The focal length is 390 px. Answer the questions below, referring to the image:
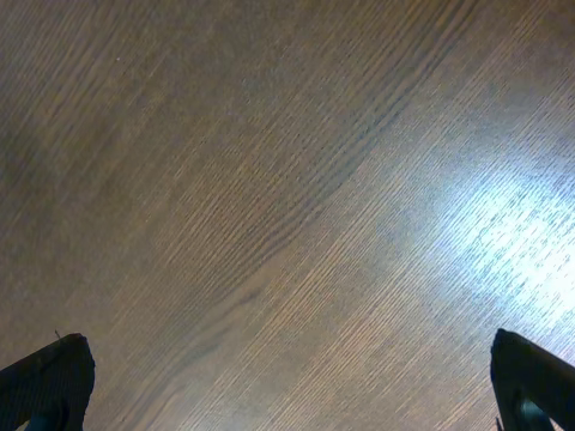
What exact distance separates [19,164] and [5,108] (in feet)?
0.126

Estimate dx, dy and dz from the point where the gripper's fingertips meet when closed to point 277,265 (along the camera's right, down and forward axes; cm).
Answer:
(-0.5, 0.1, 18.6)

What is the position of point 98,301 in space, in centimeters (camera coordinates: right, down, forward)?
(-13.8, 6.3, 28.0)

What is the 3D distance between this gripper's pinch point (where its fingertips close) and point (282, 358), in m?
0.212

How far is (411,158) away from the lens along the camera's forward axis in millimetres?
274

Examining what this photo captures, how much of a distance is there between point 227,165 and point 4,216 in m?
0.162

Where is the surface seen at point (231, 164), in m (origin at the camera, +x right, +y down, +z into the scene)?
(-0.039, -0.035, 0.268)

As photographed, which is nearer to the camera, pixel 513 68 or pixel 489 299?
pixel 513 68

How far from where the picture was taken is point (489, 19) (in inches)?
10.27

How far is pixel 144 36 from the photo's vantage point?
25.2 cm

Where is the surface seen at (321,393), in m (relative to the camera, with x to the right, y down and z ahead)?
(0.026, 0.137, 0.300)

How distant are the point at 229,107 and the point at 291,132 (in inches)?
1.79

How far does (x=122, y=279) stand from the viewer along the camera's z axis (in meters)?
0.278

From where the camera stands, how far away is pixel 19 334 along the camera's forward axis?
0.921ft

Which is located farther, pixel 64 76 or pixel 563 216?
pixel 563 216

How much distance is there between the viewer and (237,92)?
0.260 meters

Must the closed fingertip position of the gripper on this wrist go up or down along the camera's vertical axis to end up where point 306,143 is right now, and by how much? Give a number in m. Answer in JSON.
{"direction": "up", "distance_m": 0.084}

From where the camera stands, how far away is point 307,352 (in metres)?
0.294

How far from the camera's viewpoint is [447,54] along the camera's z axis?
0.263 m

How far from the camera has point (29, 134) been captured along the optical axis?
0.258 meters

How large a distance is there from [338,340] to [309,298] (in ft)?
0.132

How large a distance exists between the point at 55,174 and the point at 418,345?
0.292m

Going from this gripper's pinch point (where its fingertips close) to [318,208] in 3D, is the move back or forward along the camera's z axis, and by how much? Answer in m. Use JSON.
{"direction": "forward", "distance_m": 0.181}

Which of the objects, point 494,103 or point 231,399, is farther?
point 231,399

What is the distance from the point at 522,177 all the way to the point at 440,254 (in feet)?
0.261
